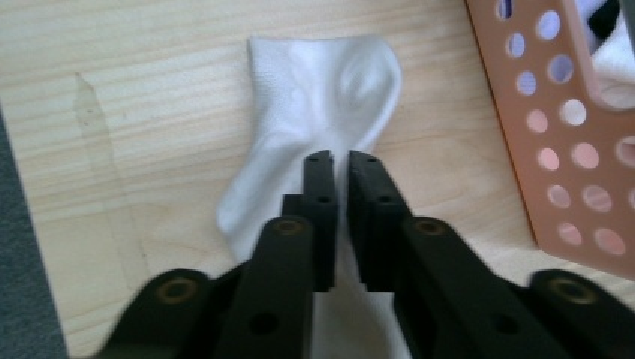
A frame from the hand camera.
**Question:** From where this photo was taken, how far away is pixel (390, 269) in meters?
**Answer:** 0.084 m

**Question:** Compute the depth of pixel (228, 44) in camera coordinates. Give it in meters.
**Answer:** 0.134 m

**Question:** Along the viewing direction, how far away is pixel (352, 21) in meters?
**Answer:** 0.139 m

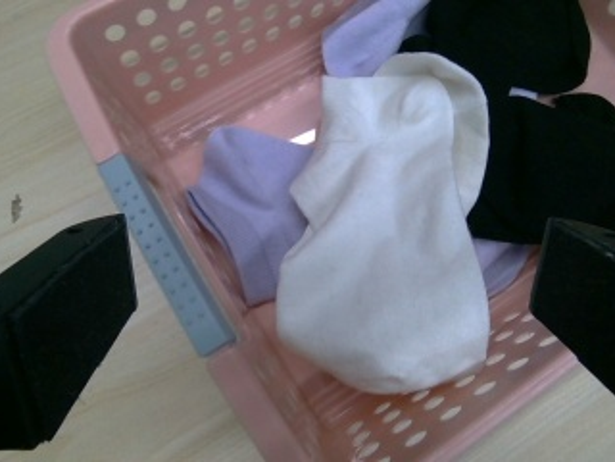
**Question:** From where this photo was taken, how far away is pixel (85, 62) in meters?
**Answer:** 0.168 m

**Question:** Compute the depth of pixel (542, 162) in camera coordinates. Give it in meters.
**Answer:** 0.210 m

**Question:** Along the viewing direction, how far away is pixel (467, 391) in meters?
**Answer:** 0.152 m

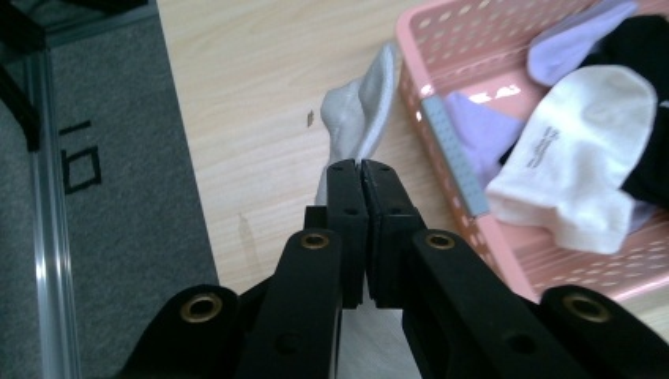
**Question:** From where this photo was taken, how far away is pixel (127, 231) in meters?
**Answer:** 0.929 m

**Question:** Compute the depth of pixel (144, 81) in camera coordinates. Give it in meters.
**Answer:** 1.037 m

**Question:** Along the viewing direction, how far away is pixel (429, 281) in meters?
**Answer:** 0.067 m

